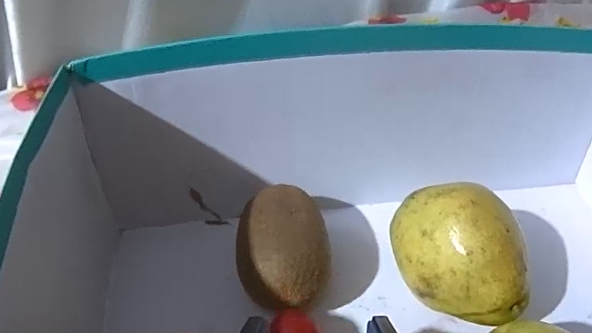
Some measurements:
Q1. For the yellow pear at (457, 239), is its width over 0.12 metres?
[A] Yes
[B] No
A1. B

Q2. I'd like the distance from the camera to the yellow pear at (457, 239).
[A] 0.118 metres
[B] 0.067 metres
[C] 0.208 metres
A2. C

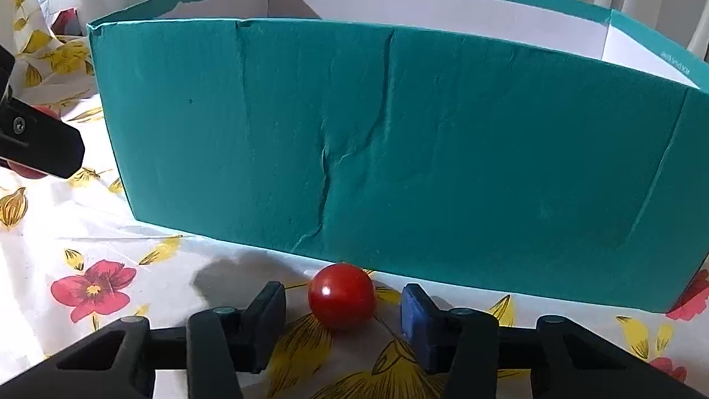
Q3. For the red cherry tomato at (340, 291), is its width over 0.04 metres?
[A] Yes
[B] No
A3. B

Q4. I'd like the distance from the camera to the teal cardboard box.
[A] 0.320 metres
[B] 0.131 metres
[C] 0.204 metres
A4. B

